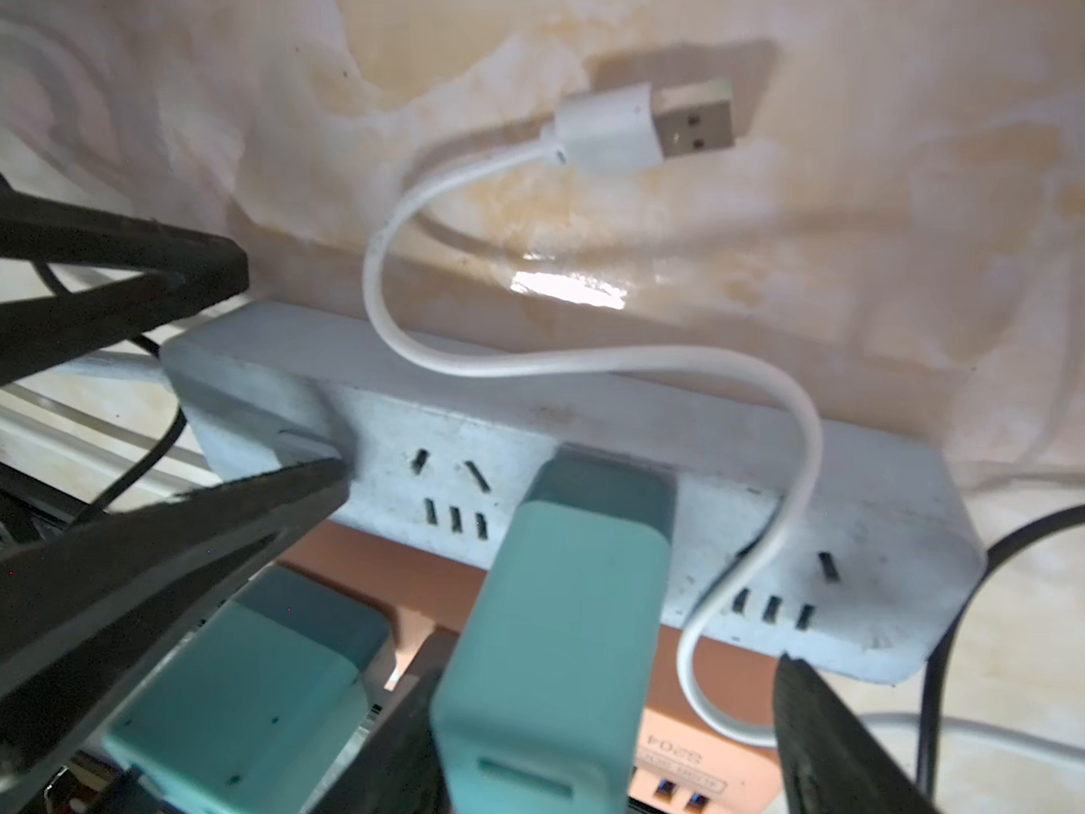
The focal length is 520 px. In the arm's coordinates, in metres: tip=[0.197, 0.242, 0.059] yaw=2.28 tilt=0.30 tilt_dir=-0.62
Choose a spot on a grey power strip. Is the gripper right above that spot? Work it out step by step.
Grey power strip: pixel (288, 381)
Going straight down, the gripper lands at: (618, 700)
Gap right in the image ≈ -0.082 m
Gap up in the image ≈ 0.038 m
Image right, in the arm's axes = (cos(yaw), sin(yaw)) = (cos(2.28), sin(2.28)) = (-0.651, 0.759)
Image up, in the arm's axes = (-sin(yaw), cos(yaw)) = (-0.759, -0.651)
Move = gap right × image right + gap up × image up = -0.082 × (-0.651, 0.759) + 0.038 × (-0.759, -0.651) = (0.025, -0.087) m
New position = tip + move = (0.197, 0.242) + (0.025, -0.087) = (0.222, 0.155) m
Distance to move = √(0.025² + (-0.087)²) = 0.091 m
Lined up (within 0.02 m)? 0.091 ≥ 0.02, so no
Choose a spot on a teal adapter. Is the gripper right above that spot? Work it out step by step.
Teal adapter: pixel (540, 696)
Going straight down, the gripper lands at: (618, 700)
Gap right in the image ≈ -0.006 m
Gap up in the image ≈ 0.026 m
Image right, in the arm's axes = (cos(yaw), sin(yaw)) = (cos(2.28), sin(2.28)) = (-0.651, 0.759)
Image up, in the arm's axes = (-sin(yaw), cos(yaw)) = (-0.759, -0.651)
Move = gap right × image right + gap up × image up = -0.006 × (-0.651, 0.759) + 0.026 × (-0.759, -0.651) = (-0.016, -0.021) m
New position = tip + move = (0.197, 0.242) + (-0.016, -0.021) = (0.181, 0.221) m
Distance to move = √((-0.016)² + (-0.021)²) = 0.026 m
Lined up (within 0.02 m)? 0.026 ≥ 0.02, so no
